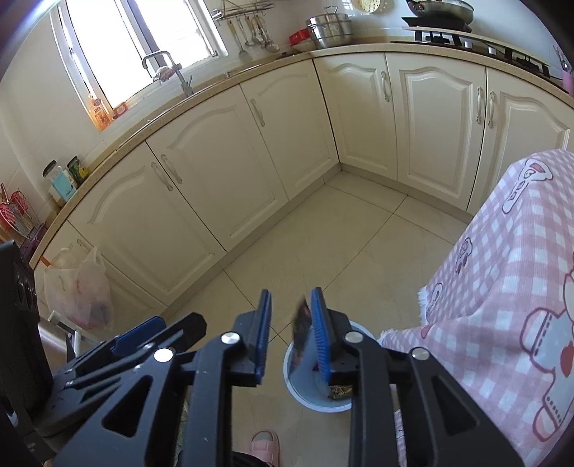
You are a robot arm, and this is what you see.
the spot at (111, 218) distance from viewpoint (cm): 63.6
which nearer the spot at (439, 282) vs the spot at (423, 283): spot at (439, 282)
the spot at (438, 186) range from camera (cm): 84.4
